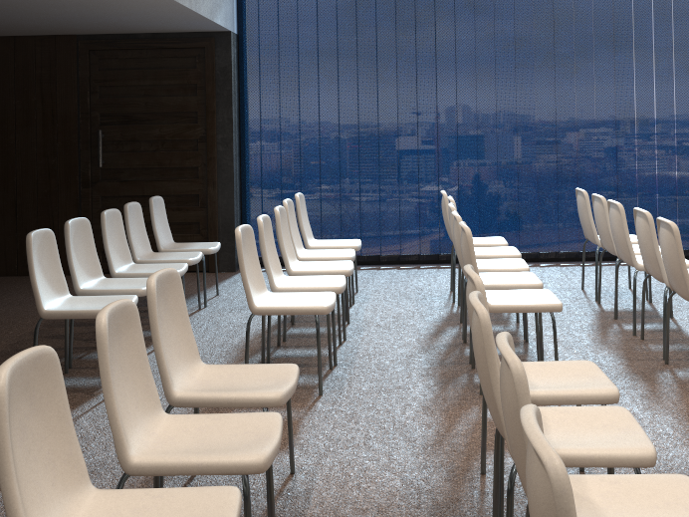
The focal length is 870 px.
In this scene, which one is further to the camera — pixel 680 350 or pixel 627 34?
pixel 627 34

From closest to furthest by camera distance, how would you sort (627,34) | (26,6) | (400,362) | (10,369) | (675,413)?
(10,369) < (675,413) < (400,362) < (26,6) < (627,34)

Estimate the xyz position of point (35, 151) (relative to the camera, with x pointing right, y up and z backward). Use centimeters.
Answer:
(-316, 110, -903)

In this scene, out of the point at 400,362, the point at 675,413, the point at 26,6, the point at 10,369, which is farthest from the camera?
the point at 26,6

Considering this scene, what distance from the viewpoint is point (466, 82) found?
8.85 m

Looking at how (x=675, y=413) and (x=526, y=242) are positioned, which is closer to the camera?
(x=675, y=413)

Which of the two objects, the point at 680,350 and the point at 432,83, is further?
the point at 432,83

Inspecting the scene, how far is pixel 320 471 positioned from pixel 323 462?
97 mm

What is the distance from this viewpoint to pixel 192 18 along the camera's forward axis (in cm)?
768

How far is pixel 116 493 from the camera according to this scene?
99.8 inches

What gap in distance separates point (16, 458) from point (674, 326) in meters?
5.05

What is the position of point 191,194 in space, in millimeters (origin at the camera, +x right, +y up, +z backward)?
(-1565, 659, -9045)

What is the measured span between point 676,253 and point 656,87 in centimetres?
447

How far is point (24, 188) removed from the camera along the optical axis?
9098mm

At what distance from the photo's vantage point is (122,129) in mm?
8976

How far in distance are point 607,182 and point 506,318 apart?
2981mm

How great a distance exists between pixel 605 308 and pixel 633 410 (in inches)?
97.4

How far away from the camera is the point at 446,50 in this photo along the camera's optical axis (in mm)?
8815

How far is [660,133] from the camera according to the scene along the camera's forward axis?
8768 millimetres

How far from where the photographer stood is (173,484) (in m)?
3.82

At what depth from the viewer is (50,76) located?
891 cm

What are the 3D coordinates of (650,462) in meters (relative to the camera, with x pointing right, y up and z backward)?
(0.91, -0.60, -2.67)

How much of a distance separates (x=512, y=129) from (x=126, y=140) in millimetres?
3976
